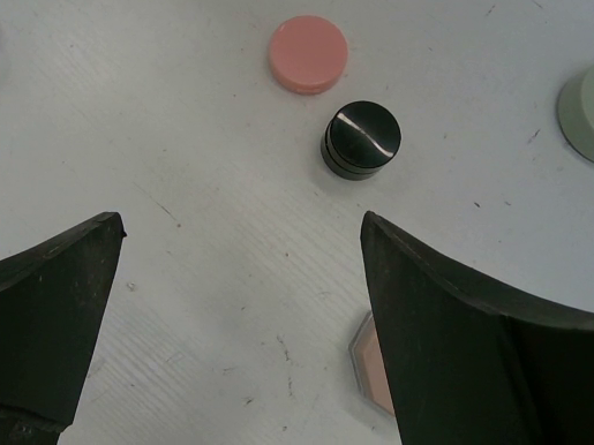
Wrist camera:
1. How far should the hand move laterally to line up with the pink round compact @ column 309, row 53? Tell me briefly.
Roughly 1.6 in right.
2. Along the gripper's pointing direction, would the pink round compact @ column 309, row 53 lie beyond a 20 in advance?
no
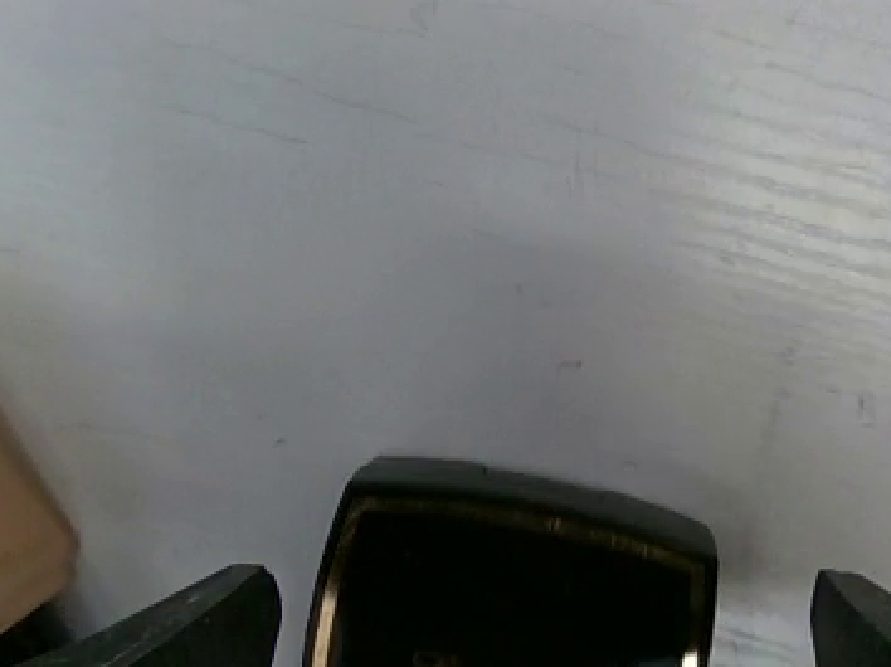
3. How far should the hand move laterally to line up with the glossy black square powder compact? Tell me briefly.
Roughly 0.2 in left.
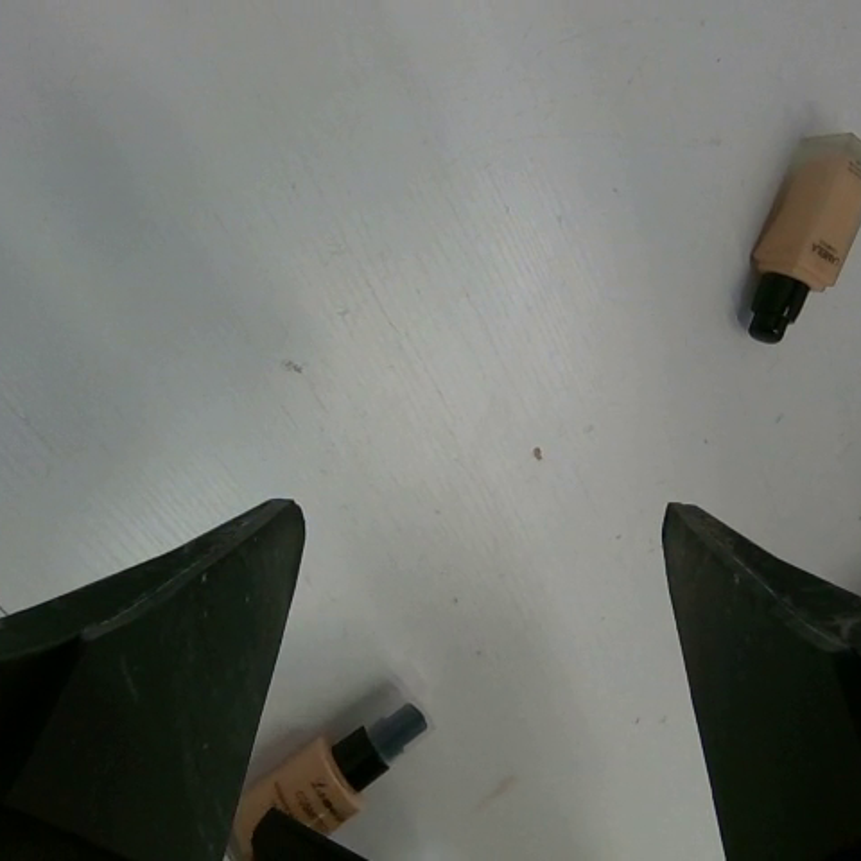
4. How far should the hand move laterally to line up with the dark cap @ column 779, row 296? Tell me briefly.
Roughly 5.4 in right.
